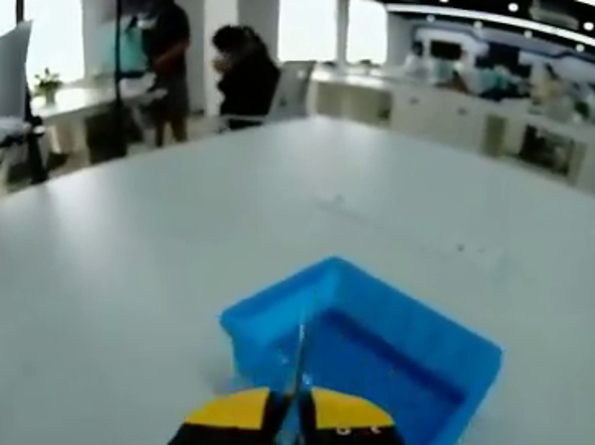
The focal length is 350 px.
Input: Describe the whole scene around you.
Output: A wide white table fills most of the view, with an open blue tray near the front beside your black and yellow gripper. Behind the table, a person with dark hair sits on a chair and others are further back. The room has bright windows, pale desks and a row of ceiling lights.
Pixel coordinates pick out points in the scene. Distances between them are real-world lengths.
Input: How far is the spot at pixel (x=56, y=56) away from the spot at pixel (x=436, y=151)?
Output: about 426.7 centimetres
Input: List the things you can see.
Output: I can see a blue tray, a white table, black and yellow gripper fingers, people, a chair, desks, a plant and windows.
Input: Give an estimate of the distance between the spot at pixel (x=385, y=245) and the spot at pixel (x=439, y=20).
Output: about 556.6 centimetres
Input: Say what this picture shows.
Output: Your black and yellow gripper is over an open blue tray on a large white table, with people in an office-like room behind it.
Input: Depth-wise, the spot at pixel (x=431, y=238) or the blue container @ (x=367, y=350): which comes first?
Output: the blue container @ (x=367, y=350)
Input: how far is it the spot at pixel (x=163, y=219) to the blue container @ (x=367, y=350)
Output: about 32.9 centimetres
